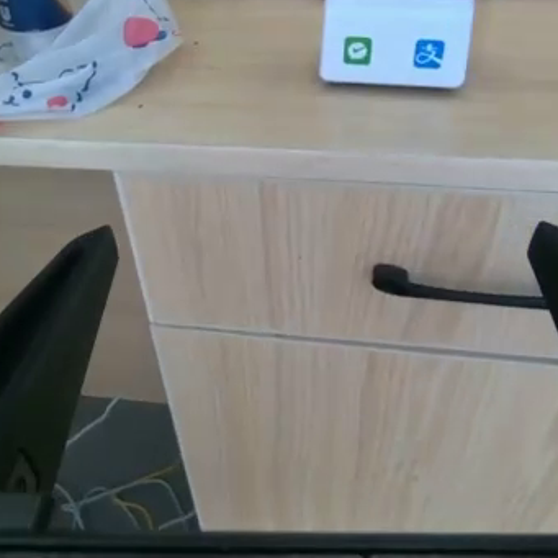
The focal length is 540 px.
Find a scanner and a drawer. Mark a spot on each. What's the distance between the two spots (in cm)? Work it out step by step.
Scanner: pixel (398, 38), depth: about 34.1 cm
Drawer: pixel (454, 288), depth: about 35.4 cm
Offset across the image: about 16.6 cm
Depth offset = 35.4 - 34.1 = 1.3 cm
Distance = sqrt(offset across the image^2 + depth offset^2) = sqrt(16.6^2 + 1.3^2) = 16.7 cm
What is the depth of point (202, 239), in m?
0.350
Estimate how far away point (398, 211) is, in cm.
31.9
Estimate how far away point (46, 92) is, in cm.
32.9
